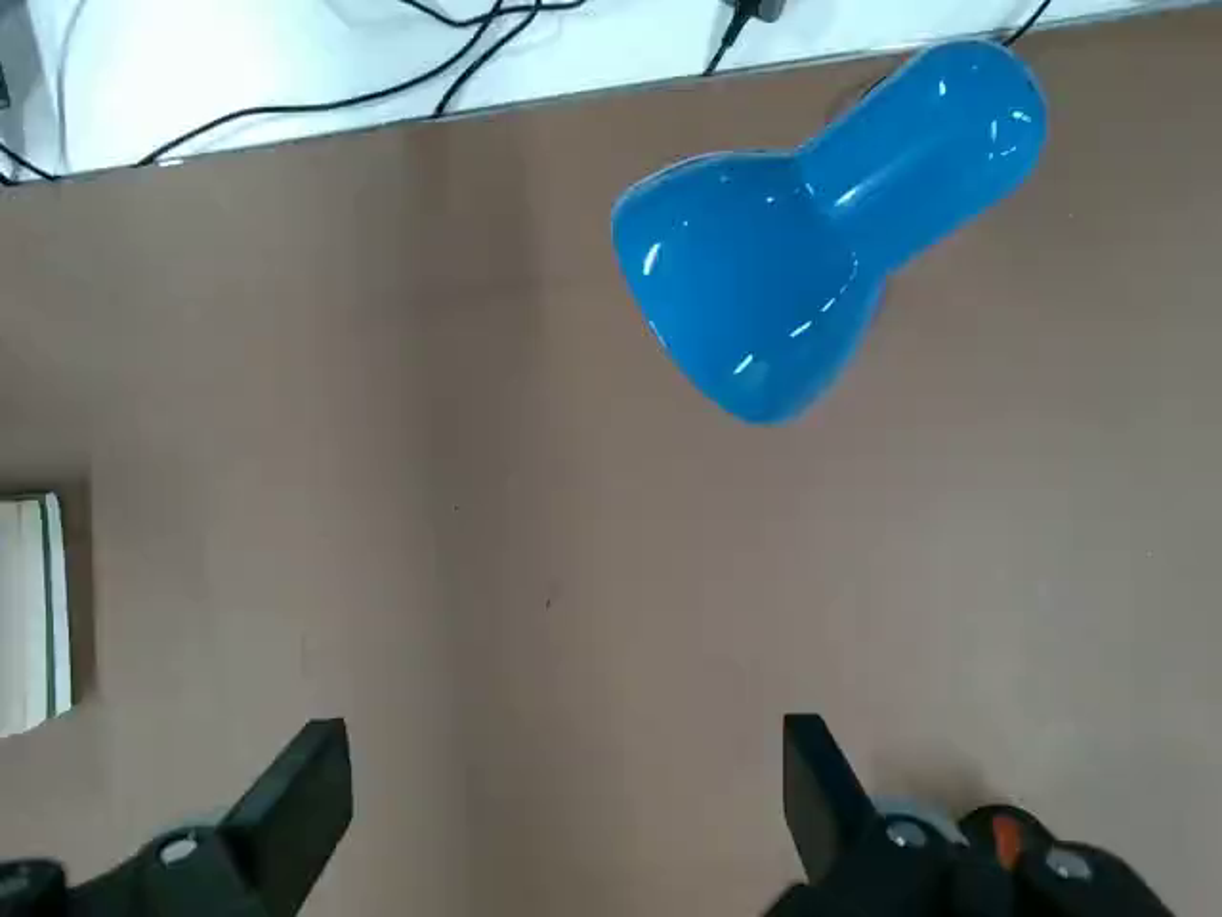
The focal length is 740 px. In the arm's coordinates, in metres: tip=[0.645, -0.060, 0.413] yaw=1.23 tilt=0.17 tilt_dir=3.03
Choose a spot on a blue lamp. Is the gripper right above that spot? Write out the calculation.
Blue lamp: pixel (757, 256)
Going straight down, the gripper lands at: (625, 559)
Error right in the picture ≈ 0.052 m
Error up in the picture ≈ 0.126 m
Picture right, in the arm's axes = (cos(yaw), sin(yaw)) = (cos(1.23), sin(1.23)) = (0.334, 0.942)
Picture up, in the arm's axes = (-sin(yaw), cos(yaw)) = (-0.942, 0.334)
Move = error right * picture right + error up * picture up = 0.052 * (0.334, 0.942) + 0.126 * (-0.942, 0.334) = (-0.101, 0.091) m
Target = tip + move = (0.645, -0.060) + (-0.101, 0.091) = (0.544, 0.031) m
Distance to move = sqrt((-0.101)^2 + 0.091^2) = 0.136 m
Lined up (within 0.02 m)? 0.136 >= 0.02, so no
